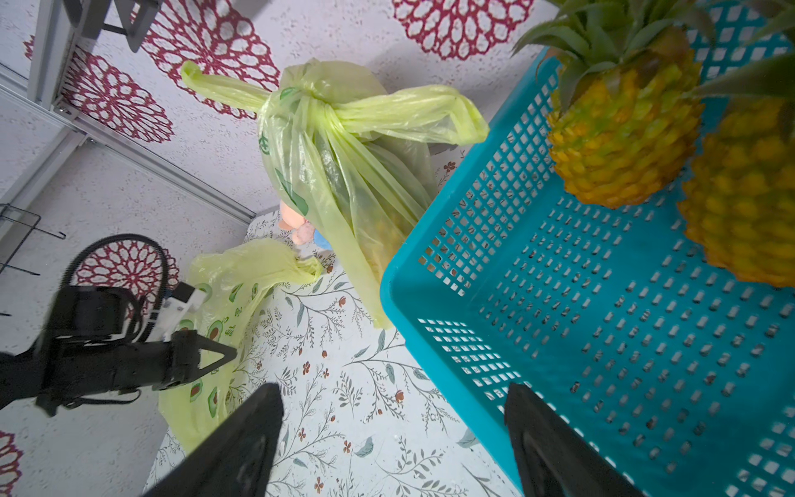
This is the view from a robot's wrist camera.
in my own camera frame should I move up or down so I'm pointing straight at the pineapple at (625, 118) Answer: up
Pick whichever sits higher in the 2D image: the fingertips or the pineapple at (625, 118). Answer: the pineapple at (625, 118)
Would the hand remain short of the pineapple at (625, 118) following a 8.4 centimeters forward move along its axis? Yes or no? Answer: yes
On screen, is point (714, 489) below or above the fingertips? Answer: below
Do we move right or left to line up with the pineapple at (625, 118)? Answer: right
